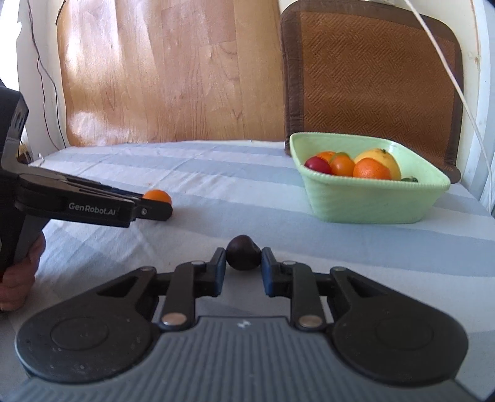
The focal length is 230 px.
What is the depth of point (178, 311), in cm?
6.1
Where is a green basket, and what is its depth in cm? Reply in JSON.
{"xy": [371, 203], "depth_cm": 18.6}
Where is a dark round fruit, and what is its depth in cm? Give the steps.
Location: (242, 253)
Endpoints: (243, 234), (243, 270)
Apparent size = 270 − 234 = 36 px
Actual size ≈ 2.3 cm
Distance from the camera = focal length × actual size / apparent size = 230 × 2.3 / 36 = 14.7 cm
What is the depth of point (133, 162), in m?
0.41
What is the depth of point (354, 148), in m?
0.31
